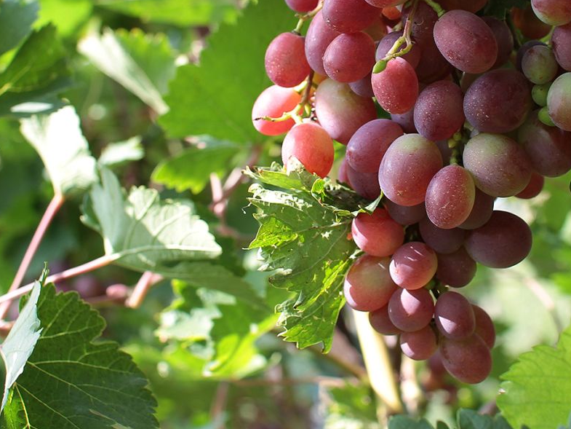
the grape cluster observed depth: 0.393 m
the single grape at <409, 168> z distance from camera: 0.382 m
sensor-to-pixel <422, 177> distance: 0.384 m
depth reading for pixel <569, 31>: 0.381 m
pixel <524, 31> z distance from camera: 0.427 m
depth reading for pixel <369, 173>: 0.407 m
